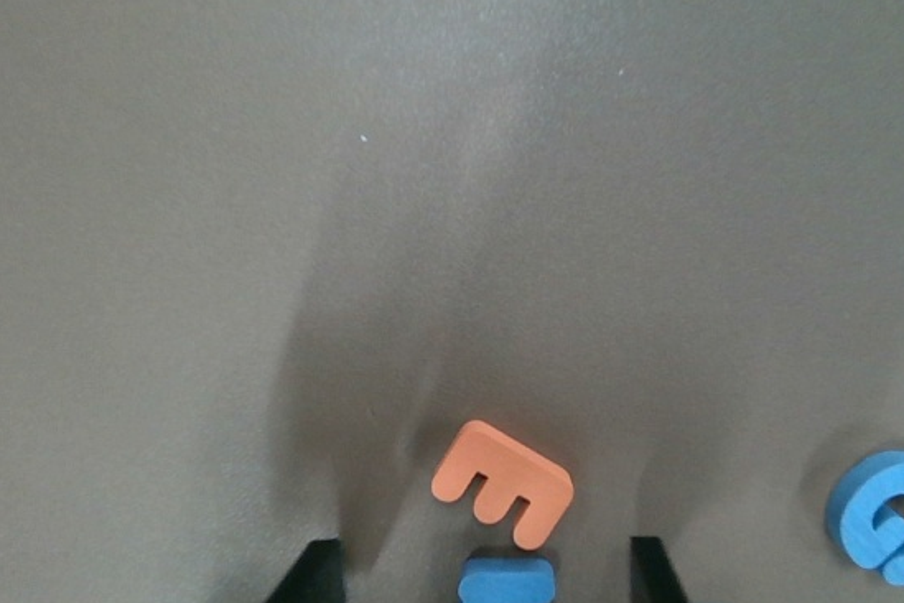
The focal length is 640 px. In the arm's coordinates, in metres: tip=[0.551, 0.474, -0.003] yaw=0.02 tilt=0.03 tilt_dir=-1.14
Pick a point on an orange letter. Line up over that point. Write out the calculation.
Orange letter: pixel (503, 481)
Going straight down, the gripper lands at: (485, 560)
Gap right in the image ≈ 0.004 m
Gap up in the image ≈ 0.025 m
Image right, in the arm's axes = (cos(yaw), sin(yaw)) = (cos(0.02), sin(0.02)) = (1.000, 0.020)
Image up, in the arm's axes = (-sin(yaw), cos(yaw)) = (-0.020, 1.000)
Move = gap right × image right + gap up × image up = 0.004 × (1.000, 0.020) + 0.025 × (-0.020, 1.000) = (0.004, 0.025) m
Target = tip + move = (0.551, 0.474) + (0.004, 0.025) = (0.555, 0.499) m
Distance to move = √(0.004² + 0.025²) = 0.025 m
Lined up to begin with (within 0.02 m)? 0.025 ≥ 0.02, so no
